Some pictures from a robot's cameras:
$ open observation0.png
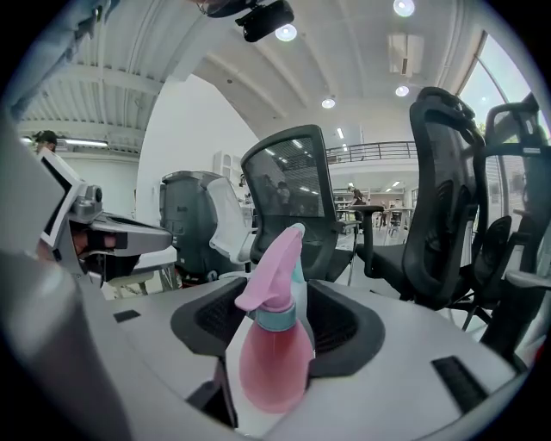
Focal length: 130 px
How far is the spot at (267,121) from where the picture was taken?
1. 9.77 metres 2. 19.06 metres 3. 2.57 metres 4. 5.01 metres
4.
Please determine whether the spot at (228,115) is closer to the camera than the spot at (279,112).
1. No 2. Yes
2.
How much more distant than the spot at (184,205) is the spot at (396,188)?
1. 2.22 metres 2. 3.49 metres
1.
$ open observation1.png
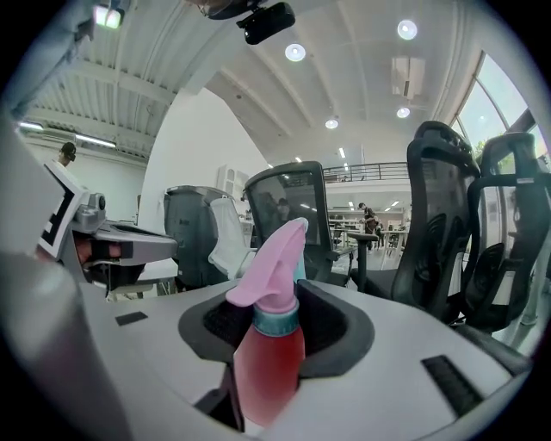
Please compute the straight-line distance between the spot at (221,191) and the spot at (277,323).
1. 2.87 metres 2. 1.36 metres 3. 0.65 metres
2.
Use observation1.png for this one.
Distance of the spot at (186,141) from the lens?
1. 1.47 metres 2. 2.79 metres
1.
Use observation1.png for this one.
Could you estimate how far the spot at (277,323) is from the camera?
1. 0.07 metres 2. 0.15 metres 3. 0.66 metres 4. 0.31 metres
1.
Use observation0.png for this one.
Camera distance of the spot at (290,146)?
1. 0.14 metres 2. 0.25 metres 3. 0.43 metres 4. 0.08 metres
3.
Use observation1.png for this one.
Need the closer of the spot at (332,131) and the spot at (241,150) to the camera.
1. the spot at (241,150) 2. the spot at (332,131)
1.
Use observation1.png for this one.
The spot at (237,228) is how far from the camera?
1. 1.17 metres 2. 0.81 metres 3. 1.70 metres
2.
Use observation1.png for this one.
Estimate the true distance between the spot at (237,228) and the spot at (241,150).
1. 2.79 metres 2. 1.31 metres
1.
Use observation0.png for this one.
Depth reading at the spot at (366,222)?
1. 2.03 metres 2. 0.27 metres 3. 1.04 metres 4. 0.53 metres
4.
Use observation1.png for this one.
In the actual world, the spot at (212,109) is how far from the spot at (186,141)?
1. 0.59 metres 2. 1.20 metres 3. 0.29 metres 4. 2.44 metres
2.
